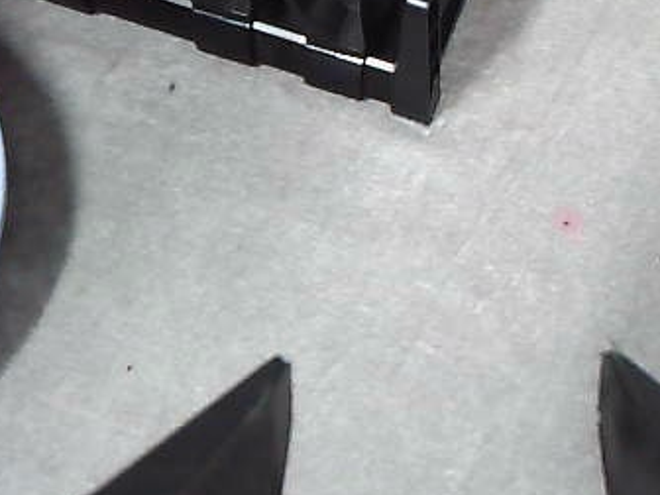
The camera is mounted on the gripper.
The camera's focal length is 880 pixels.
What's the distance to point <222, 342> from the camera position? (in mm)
Looks like 318 millimetres.
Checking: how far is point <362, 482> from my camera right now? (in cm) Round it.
Approximately 30 centimetres.
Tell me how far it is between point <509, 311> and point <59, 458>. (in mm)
It comes to 157 millimetres.
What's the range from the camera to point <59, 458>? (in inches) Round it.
Looks like 12 inches.
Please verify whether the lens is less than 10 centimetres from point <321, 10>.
no
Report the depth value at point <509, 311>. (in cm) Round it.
Point <509, 311> sits about 31 centimetres away.
